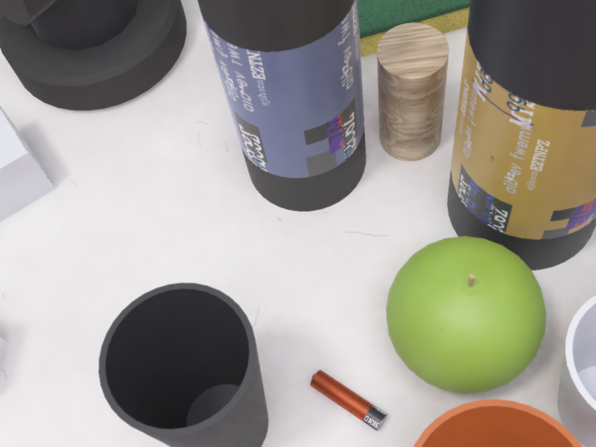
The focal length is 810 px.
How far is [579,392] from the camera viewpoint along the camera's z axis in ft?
1.147

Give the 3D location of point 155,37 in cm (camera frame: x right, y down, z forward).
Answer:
(-9.4, -12.3, 53.3)

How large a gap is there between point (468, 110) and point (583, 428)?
16.1cm

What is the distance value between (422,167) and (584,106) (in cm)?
18.3

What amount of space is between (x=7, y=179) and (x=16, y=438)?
155mm

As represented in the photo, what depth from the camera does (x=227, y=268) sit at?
0.486 meters

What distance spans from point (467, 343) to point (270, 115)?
15.0cm

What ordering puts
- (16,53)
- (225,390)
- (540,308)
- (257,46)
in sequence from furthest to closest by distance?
(16,53)
(225,390)
(540,308)
(257,46)

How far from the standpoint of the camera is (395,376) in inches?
17.45

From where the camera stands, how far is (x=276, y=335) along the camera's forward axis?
0.462 m

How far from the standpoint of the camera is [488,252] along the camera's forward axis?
1.303 ft

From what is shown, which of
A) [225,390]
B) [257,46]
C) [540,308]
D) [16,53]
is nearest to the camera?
[257,46]

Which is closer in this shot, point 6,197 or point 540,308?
point 540,308

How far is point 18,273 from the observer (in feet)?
1.637

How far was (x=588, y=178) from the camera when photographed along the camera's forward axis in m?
0.378

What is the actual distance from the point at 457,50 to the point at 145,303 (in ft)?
0.980

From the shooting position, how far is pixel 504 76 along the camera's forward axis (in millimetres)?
332

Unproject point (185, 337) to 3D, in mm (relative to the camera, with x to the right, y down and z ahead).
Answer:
(-55, 56, 395)

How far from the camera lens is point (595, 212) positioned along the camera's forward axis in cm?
42.3

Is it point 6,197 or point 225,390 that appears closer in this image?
point 225,390

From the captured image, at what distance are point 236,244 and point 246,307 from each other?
4.2 cm

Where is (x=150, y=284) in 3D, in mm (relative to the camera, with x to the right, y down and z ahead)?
(-89, 37, 486)
